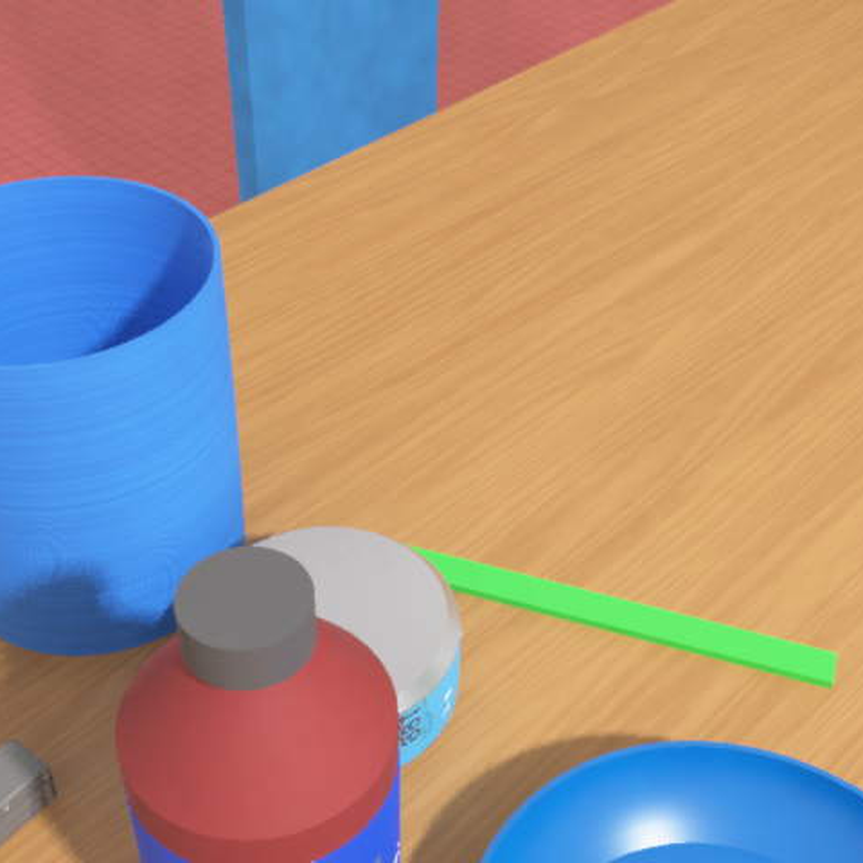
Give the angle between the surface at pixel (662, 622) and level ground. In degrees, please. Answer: 0 deg
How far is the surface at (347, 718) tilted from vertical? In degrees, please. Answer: 37 deg
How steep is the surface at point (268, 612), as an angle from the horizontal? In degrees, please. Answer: 0 deg
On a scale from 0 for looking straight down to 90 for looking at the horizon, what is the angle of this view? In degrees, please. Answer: 50 deg
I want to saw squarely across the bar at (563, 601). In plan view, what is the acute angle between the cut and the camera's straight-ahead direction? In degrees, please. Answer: 19 deg
